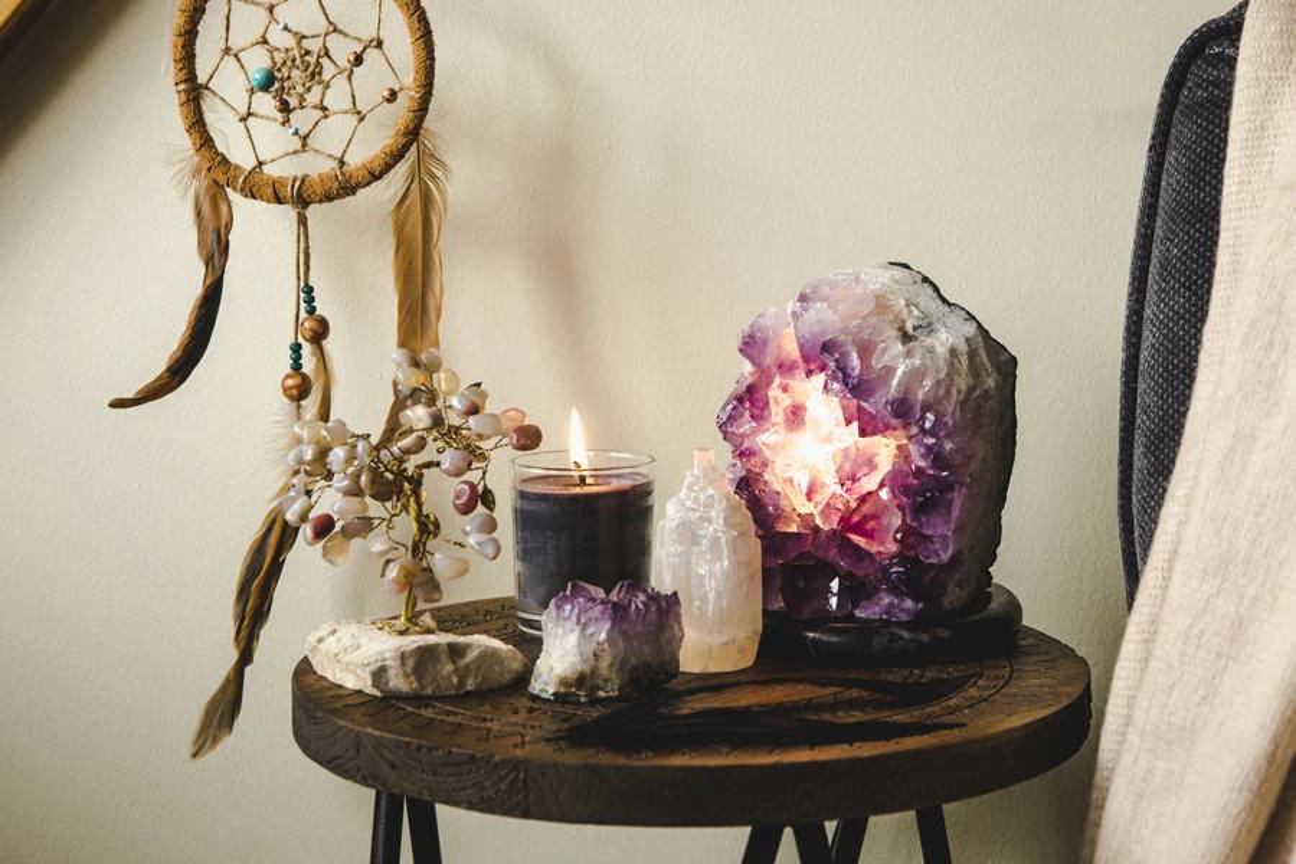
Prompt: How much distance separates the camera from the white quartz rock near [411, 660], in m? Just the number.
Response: 0.841

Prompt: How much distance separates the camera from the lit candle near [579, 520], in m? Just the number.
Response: 0.911

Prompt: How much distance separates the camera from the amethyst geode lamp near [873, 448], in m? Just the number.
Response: 0.904

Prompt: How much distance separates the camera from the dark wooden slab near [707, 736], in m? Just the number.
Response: 0.788

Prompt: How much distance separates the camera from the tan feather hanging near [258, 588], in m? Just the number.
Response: 1.041

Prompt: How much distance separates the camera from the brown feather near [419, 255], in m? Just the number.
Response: 1.063

